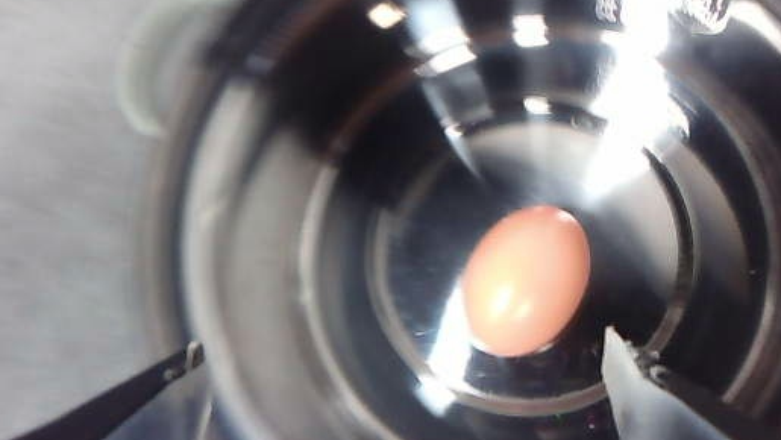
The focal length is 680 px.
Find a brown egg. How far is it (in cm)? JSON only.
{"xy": [526, 273], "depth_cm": 23.4}
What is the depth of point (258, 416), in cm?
21.0
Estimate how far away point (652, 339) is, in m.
0.26
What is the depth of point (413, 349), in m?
0.28
